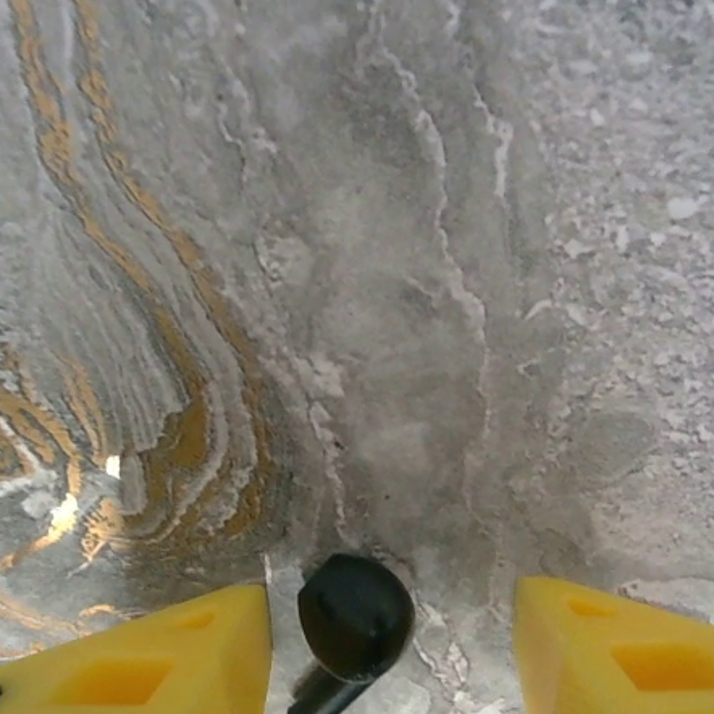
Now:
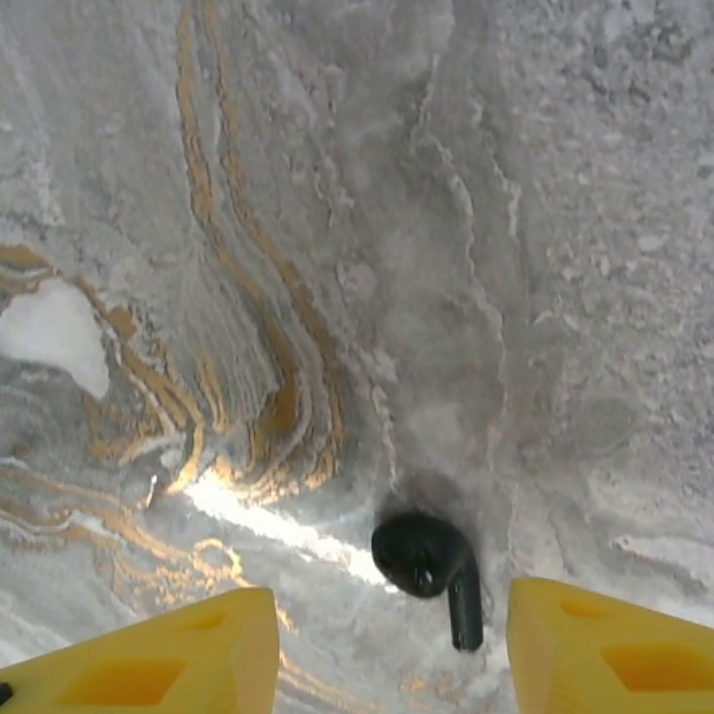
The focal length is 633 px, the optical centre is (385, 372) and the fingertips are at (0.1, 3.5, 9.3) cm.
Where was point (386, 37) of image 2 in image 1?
out of view
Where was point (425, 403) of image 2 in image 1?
[382, 423]
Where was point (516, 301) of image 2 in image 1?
[503, 287]
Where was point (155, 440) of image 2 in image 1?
[13, 481]
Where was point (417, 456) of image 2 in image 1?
[372, 492]
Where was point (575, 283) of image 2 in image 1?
[583, 262]
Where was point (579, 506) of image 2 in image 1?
[578, 546]
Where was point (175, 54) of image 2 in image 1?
out of view
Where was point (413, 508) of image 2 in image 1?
[367, 555]
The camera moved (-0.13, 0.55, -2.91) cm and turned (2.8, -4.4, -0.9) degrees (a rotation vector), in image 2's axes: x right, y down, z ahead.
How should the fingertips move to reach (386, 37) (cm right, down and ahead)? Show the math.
Same point in image 1: out of view, so can't triangulate
Depth: about 9.5 cm
Right of the camera = (x - centre x) * depth / focal length = (386 - 385) * 9.5 / 633 = 0.0 cm
Down from the camera = (y - centre y) * depth / focal length = (37 - 372) * 9.5 / 633 = -5.0 cm
Offset = (right, down, depth) - fingertips = (0.0, -5.0, 9.5) - (0.1, 3.5, 9.3) = (-0.1, -8.5, 0.2) cm
Would the fingertips close on that exact spot? no
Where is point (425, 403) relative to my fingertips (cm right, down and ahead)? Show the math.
Same point in image 1: (382, 423)
Lens distortion: small
Without the rotation = (382, 423) rotated by (-2.8, 4.4, 0.9) degrees = (430, 455)
Parallax in y = 455 - 403 = 52 px
Pixels from centre = 455 - 372 = 83 px
Depth = (focal length * move down - pixels from centre * move ahead) / parallax = (633 * 0.55 - 83 * (-2.91)) / 52 = (348.15 - (-241.53)) / 52 = 589.68 / 52 = 11.3 cm
Right of the camera = (x - centre x) * depth / focal length = (425 - 385) * 11.3 / 633 = 0.7 cm
Down from the camera = (y - centre y) * depth / focal length = (403 - 372) * 11.3 / 633 = 0.6 cm
Offset = (right, down, depth) - fingertips = (0.7, 0.6, 11.3) - (0.1, 3.5, 9.3) = (0.6, -2.9, 2.0) cm
Would the fingertips close on that exact spot? no
